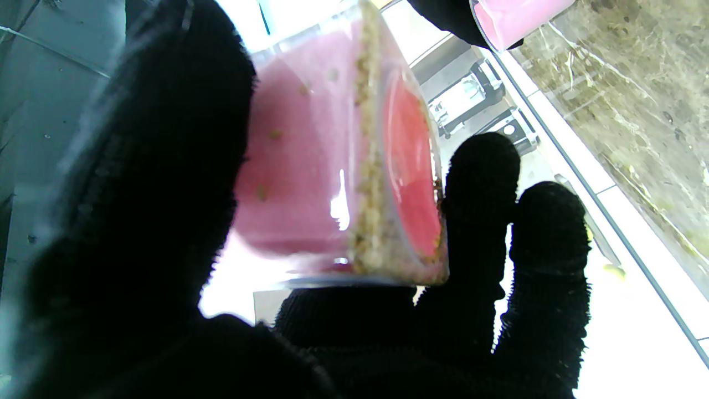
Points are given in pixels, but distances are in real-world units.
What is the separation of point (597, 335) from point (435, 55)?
26.48 inches

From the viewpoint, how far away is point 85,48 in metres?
2.237

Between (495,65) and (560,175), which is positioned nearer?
(560,175)

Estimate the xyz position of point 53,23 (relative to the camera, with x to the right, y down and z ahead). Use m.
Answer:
(-2.247, -1.324, 2.171)

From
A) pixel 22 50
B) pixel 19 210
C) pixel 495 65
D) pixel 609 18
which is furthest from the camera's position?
pixel 22 50

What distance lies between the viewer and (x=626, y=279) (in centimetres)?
46.3

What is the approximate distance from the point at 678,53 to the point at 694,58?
0.013 meters

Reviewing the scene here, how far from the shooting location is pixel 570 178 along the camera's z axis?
1.798 ft

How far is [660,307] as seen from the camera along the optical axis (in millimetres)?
429

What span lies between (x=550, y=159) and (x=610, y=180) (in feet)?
0.387

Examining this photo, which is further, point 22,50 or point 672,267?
point 22,50

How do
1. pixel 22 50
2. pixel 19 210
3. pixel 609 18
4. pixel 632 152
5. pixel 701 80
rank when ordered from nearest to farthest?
pixel 701 80 → pixel 609 18 → pixel 632 152 → pixel 19 210 → pixel 22 50

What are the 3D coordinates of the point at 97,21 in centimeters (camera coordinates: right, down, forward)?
(-204.8, -142.6, 233.1)

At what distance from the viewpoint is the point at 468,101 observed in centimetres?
70.9

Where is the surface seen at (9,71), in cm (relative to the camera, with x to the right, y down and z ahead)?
(-225.9, -85.5, 189.9)

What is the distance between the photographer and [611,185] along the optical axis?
0.482 metres

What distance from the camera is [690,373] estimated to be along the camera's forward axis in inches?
15.41

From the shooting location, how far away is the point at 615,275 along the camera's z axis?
47.3cm

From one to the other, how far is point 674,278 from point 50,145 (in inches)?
111.36

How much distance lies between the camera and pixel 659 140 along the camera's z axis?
0.930ft

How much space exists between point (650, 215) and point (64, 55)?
323.8 cm

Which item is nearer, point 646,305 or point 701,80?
point 701,80

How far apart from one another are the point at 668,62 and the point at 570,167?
14.37 inches
